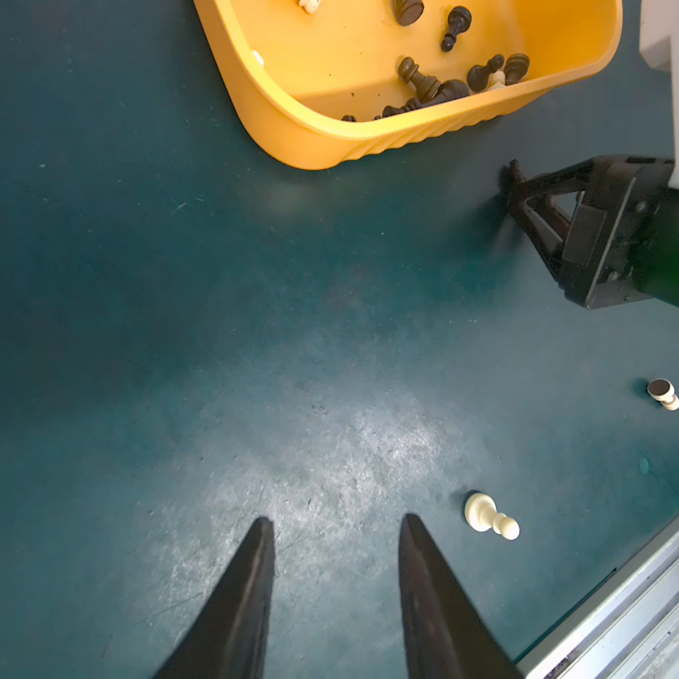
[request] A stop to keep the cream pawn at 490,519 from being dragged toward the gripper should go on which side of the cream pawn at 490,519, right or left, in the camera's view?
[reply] left
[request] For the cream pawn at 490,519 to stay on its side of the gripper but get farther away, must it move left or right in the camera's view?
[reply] right
